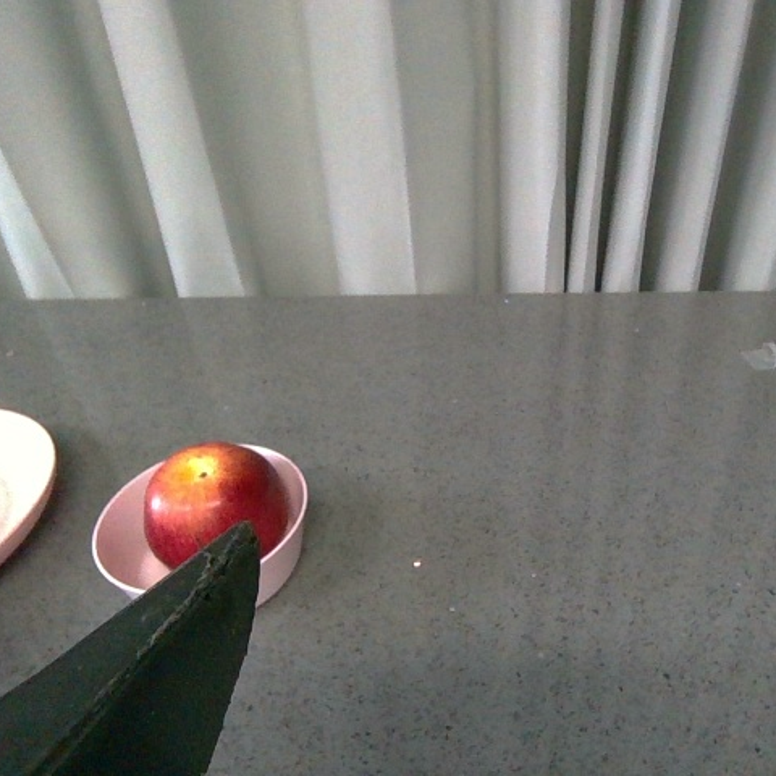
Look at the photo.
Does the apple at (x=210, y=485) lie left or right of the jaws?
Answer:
left
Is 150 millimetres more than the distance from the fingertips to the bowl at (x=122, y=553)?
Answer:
Nope.
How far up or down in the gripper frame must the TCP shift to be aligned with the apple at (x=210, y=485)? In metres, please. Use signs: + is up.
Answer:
-0.142
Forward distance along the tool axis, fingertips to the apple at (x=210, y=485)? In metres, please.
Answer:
0.194
